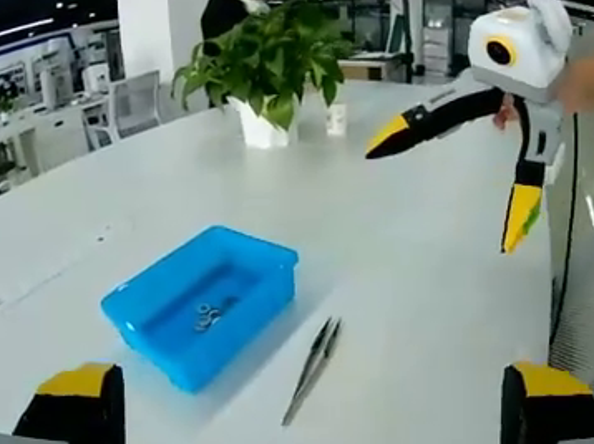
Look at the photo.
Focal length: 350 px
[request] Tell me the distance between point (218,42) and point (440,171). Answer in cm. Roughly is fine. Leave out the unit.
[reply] 58
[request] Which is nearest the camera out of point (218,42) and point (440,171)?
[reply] point (440,171)
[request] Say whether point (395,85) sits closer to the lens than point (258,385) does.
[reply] no
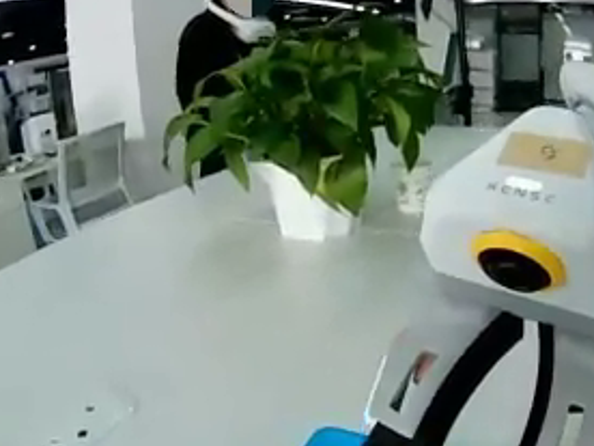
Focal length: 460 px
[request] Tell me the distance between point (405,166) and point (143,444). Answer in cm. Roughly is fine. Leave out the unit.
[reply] 51
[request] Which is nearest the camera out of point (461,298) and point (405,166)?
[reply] point (461,298)
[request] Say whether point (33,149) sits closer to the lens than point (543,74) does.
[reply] yes
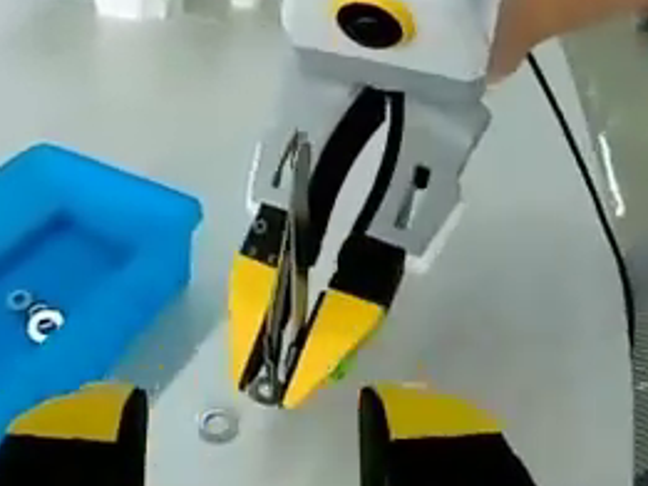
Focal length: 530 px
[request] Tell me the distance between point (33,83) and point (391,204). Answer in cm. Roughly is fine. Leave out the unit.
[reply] 44
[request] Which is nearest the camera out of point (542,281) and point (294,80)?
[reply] point (294,80)
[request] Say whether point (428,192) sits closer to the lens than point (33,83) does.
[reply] yes
